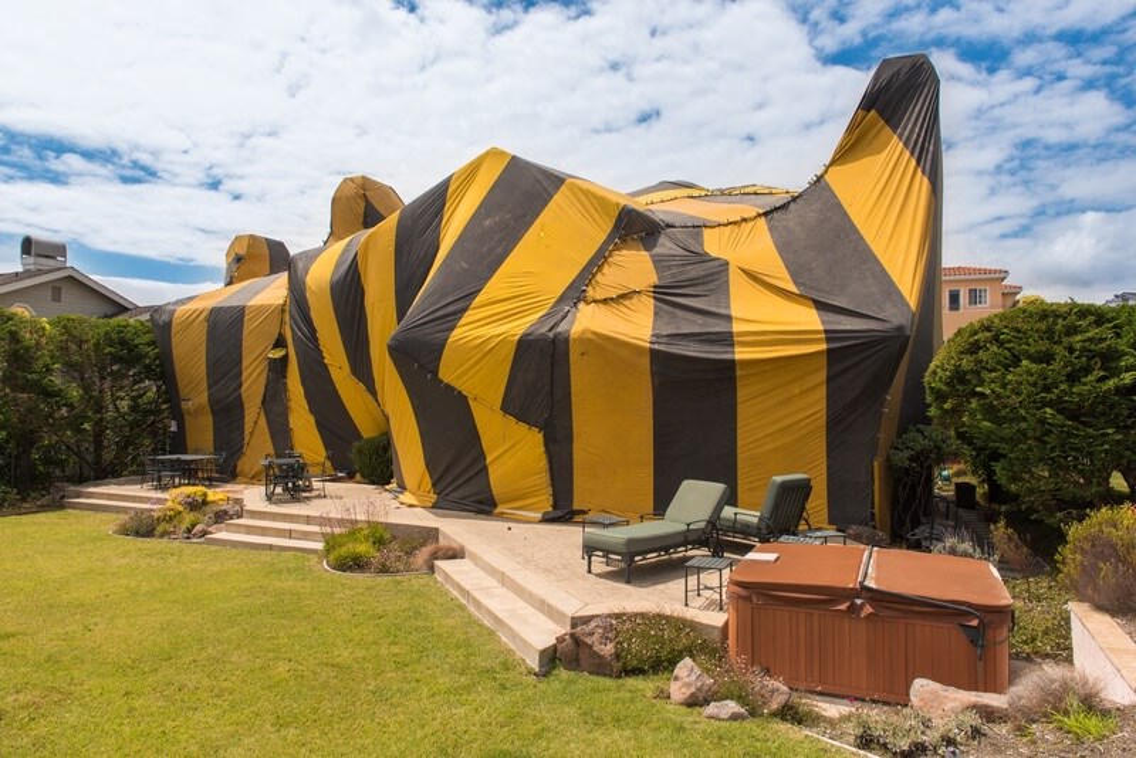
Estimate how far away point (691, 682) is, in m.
4.637
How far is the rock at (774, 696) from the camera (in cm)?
451.6
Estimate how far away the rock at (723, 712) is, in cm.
436.3
